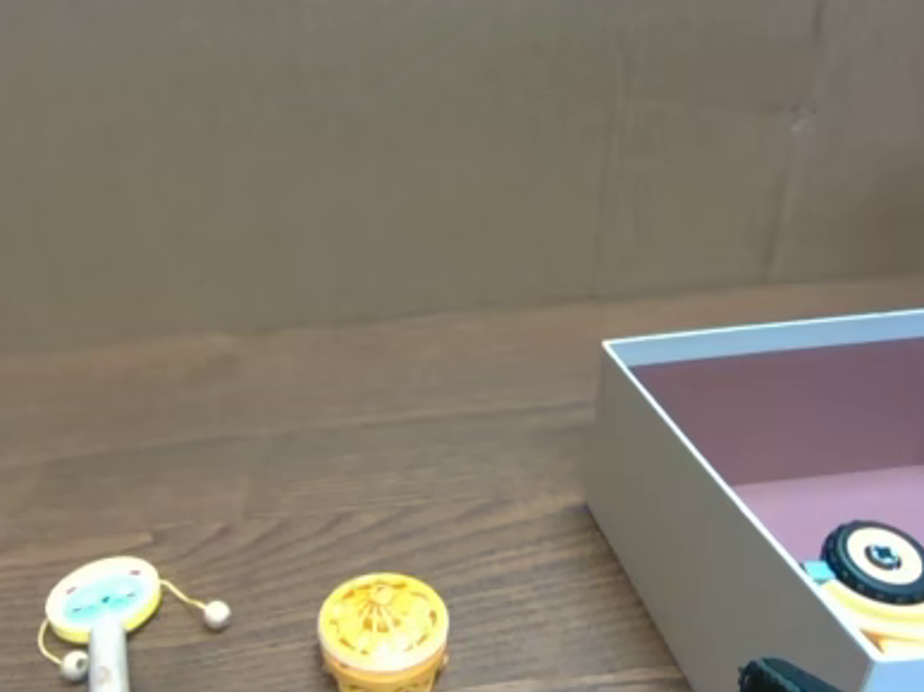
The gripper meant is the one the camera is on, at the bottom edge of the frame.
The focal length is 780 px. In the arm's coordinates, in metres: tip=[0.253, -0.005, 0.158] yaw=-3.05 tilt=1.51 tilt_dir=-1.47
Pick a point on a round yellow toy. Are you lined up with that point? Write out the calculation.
Round yellow toy: pixel (383, 623)
Where the gripper would land if lowered vertically: below the picture
Gap right in the picture ≈ 0.002 m
Gap up in the picture ≈ 0.159 m
Picture right, in the arm's axes = (cos(yaw), sin(yaw)) = (cos(-3.05), sin(-3.05)) = (-0.996, -0.091)
Picture up, in the arm's axes = (-sin(yaw), cos(yaw)) = (0.091, -0.996)
Move = gap right × picture right + gap up × picture up = 0.002 × (-0.996, -0.091) + 0.159 × (0.091, -0.996) = (0.012, -0.159) m
New position = tip + move = (0.253, -0.005) + (0.012, -0.159) = (0.265, -0.164) m
Distance to move = √(0.012² + (-0.159)²) = 0.159 m
Lined up (within 0.02 m)? 0.159 ≥ 0.02, so no
